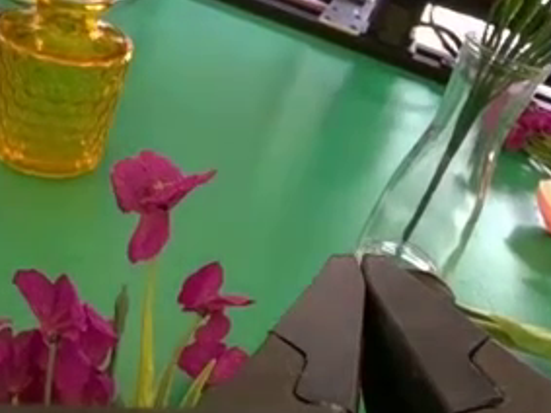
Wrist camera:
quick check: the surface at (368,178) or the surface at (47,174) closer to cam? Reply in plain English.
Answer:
The surface at (47,174) is nearer the lens.
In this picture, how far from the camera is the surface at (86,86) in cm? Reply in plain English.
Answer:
Somewhere near 33 cm.
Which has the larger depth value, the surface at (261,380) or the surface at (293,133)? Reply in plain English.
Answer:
The surface at (293,133) is the farther one.
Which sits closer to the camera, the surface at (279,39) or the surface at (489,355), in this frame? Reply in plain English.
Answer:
the surface at (489,355)
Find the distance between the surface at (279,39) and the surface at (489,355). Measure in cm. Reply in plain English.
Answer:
Somewhere around 64 cm.
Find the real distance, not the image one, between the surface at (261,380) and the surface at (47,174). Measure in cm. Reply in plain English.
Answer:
32 cm or so.
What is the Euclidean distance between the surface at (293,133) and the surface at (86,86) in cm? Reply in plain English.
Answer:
Best guess: 20 cm.
